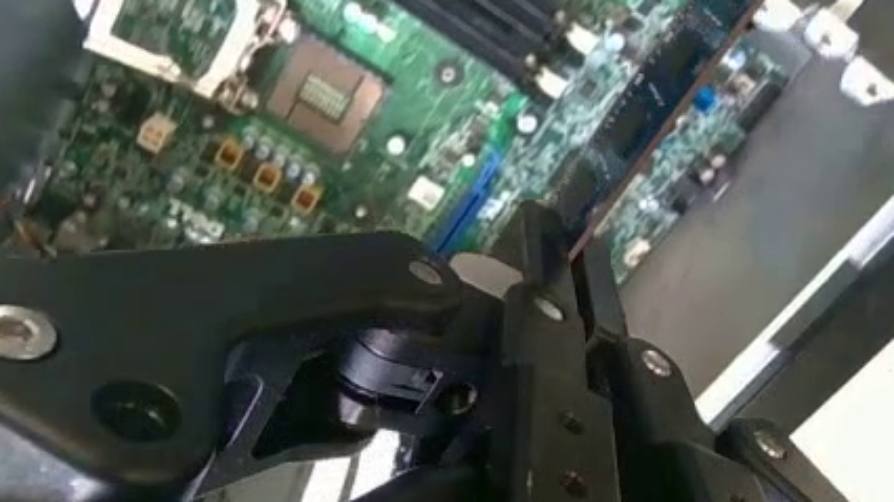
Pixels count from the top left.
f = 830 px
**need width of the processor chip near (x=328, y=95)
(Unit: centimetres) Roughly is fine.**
4

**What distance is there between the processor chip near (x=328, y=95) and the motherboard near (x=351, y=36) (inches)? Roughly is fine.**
1

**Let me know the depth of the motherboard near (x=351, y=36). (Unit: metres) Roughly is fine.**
0.34

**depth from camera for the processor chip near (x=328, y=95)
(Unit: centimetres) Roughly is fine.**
35

